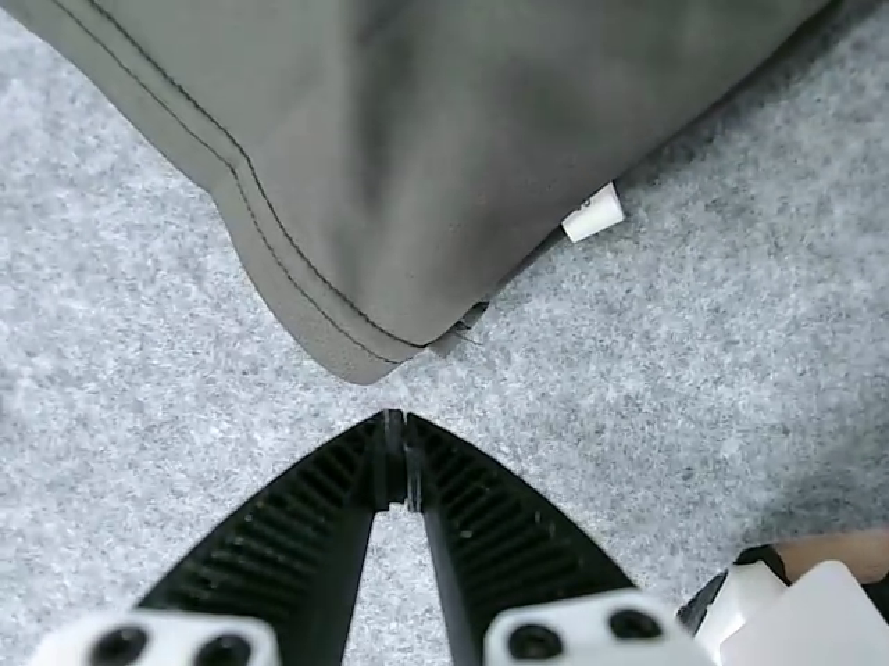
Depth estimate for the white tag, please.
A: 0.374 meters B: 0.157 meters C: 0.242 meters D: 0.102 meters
B
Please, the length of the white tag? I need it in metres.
0.015 meters
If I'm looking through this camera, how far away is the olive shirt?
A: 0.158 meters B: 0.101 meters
A
